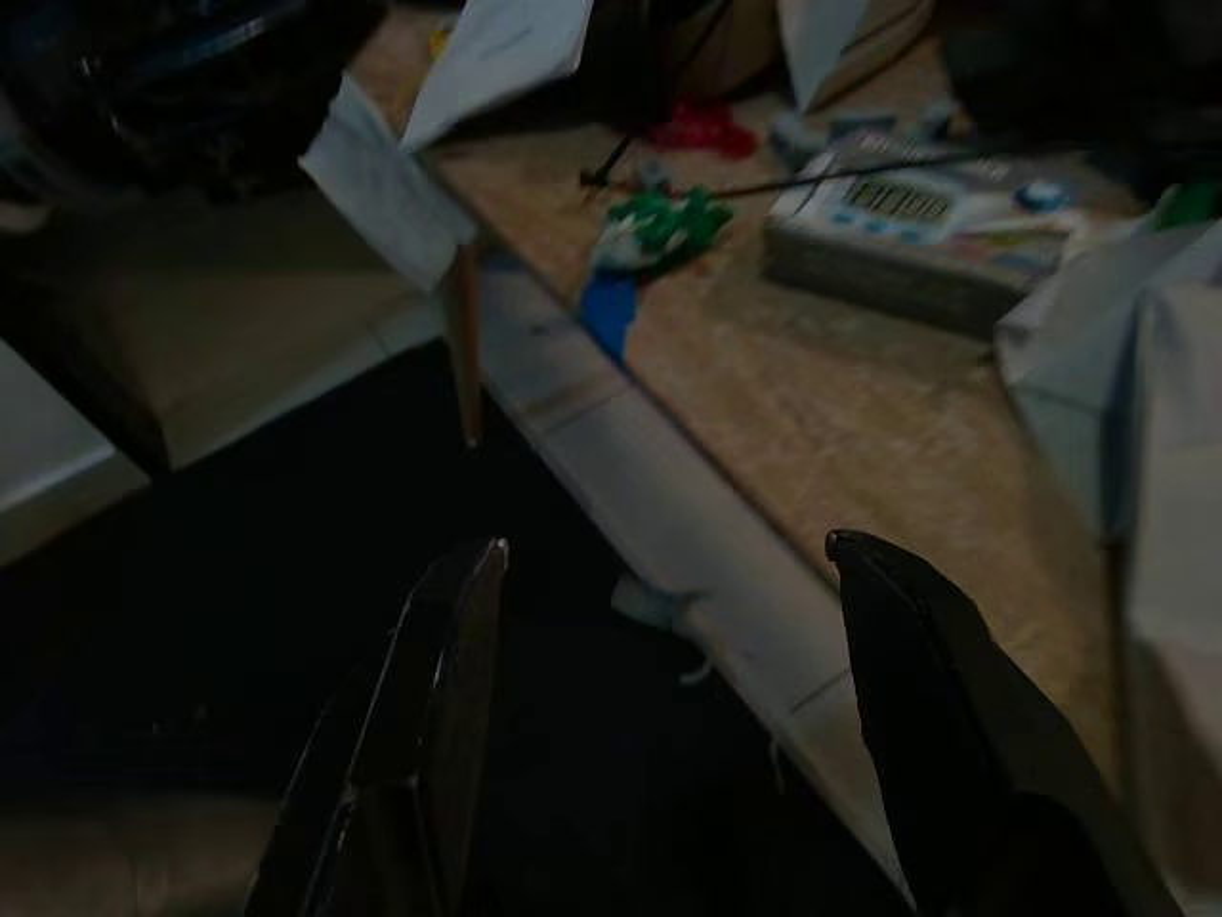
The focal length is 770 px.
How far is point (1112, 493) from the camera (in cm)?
17.0
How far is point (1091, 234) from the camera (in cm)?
21.1
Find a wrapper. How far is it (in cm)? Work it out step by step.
Location: (648, 230)
Opposite edges: (602, 230), (720, 230)
Apparent size = 720 - 602 = 118 px
Actual size ~ 4.0 cm
Distance = focal length * actual size / apparent size = 770 * 4.0 / 118 = 26.1 cm
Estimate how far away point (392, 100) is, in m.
0.40
